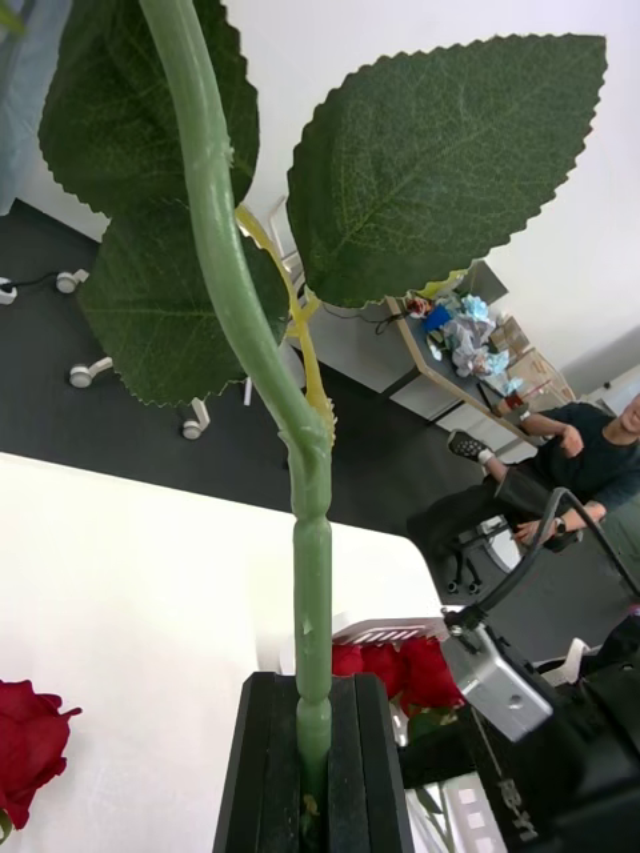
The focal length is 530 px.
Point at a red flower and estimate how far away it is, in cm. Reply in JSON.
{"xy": [430, 680], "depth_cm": 58.7}
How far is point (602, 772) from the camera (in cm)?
23.0
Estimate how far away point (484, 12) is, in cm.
162.4
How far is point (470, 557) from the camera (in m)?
3.020
